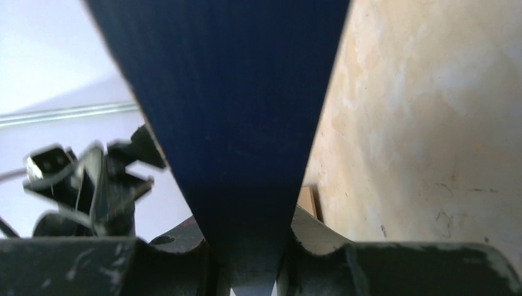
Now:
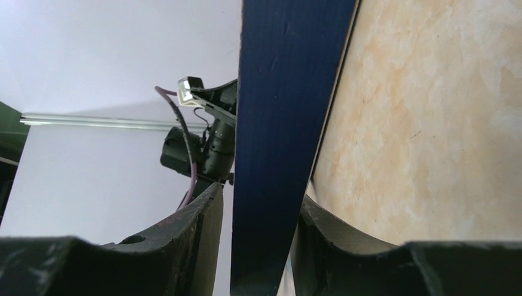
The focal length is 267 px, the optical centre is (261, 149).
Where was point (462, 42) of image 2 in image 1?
out of view
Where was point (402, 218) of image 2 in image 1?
[341, 115]
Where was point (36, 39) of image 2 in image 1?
out of view
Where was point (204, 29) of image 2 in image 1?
out of view
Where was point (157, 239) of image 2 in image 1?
on the gripper
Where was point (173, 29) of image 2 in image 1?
out of view
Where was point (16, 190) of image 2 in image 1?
out of view
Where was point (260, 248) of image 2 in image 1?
moved
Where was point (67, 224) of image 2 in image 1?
hidden
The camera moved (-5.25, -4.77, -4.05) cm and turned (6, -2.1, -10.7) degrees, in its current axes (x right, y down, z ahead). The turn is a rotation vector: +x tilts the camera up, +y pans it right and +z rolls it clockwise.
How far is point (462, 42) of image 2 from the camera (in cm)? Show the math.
Same point in image 1: out of view, so can't triangulate
Estimated depth ≈ 15.8 cm
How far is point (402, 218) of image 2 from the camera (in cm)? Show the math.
Same point in image 1: (341, 115)
Lens distortion: small
Corrected for the turn = (341, 115) rotated by (-6, 2.1, 10.7) degrees = (354, 159)
Shift in y = 159 - 218 = -59 px
Pixels from centre = 159 - 149 = 10 px
Depth = (focal length * move down - pixels from centre * move ahead) / shift = (267 * (-4.77) - 10 * (-4.05)) / (-59) = (-1273.59 - (-40.5)) / (-59) = -1233.09 / (-59) = 20.9 cm
